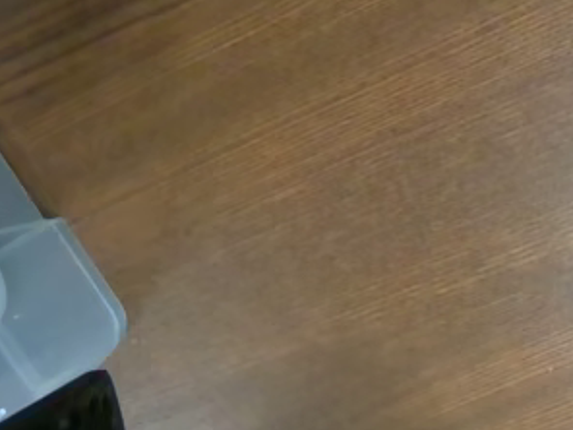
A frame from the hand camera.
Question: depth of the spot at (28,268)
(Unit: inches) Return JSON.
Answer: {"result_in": 14}

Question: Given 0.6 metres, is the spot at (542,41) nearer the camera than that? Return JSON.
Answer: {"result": true}

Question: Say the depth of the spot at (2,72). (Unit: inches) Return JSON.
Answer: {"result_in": 13}

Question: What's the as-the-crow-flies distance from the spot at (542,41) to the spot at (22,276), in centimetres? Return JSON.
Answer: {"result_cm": 29}

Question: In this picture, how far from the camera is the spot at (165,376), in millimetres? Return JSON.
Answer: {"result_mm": 359}

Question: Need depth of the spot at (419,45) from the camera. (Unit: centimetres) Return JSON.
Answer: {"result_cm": 28}

